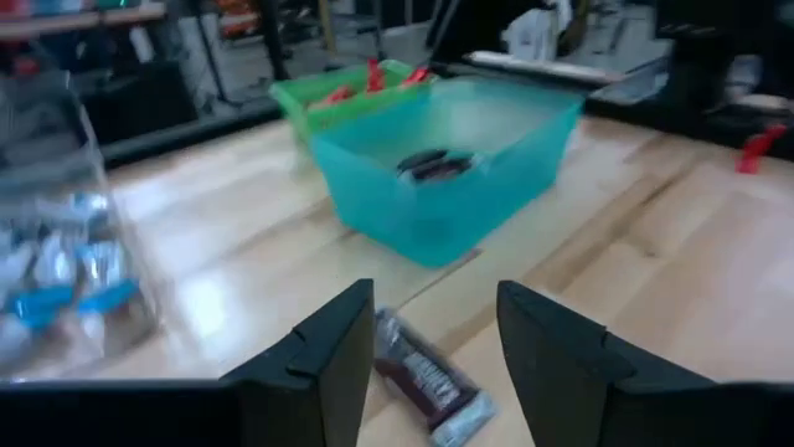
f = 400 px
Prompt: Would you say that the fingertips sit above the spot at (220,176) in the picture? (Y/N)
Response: N.

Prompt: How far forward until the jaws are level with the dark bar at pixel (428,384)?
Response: 4.9cm or so.

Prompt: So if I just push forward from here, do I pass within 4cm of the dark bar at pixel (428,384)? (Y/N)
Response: N

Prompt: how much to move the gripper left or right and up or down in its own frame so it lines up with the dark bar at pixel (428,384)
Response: Move 0.2cm to the right and 7.3cm down.

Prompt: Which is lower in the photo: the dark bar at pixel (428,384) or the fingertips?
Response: The dark bar at pixel (428,384) is lower in the photo.

